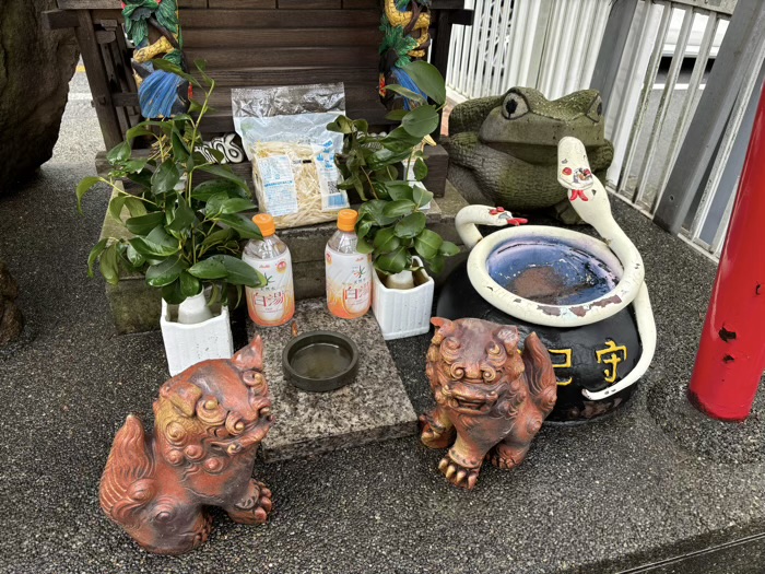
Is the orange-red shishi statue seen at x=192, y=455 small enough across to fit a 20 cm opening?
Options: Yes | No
No
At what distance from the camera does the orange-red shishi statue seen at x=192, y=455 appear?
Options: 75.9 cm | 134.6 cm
134.6 cm
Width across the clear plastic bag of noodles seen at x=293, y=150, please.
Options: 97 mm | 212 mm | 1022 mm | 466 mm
212 mm
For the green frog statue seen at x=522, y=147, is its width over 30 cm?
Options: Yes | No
Yes
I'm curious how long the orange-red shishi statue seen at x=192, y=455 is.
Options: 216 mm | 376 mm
376 mm
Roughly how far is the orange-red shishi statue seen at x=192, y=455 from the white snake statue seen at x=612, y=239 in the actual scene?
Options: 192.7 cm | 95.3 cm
95.3 cm
